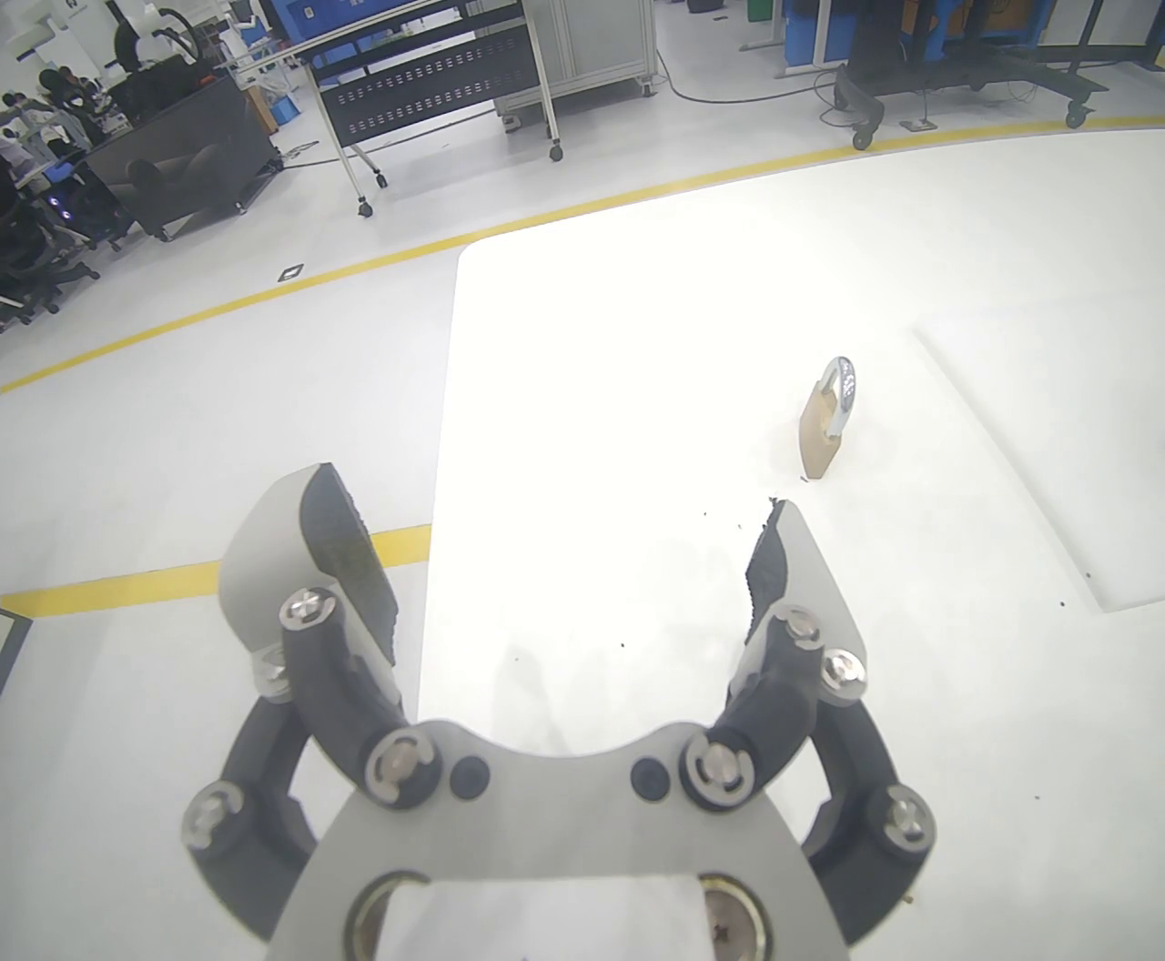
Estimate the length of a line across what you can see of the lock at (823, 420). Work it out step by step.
Physical size ~ 6.7 cm
Endpoints: (804, 476), (845, 357)
Size in pixels = sqrt((845 - 804)**2 + (476 - 357)**2) = 126 px
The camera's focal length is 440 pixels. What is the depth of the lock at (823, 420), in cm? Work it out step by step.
Depth = focal length * physical size / size in pixels = 440 * 6.7 / 126 = 23.4 cm
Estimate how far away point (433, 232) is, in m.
1.998
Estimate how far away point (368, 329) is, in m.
1.646
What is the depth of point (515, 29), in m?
1.877
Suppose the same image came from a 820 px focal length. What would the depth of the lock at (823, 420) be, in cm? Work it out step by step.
Depth = focal length * physical size / size in pixels = 820 * 6.7 / 126 = 43.6 cm
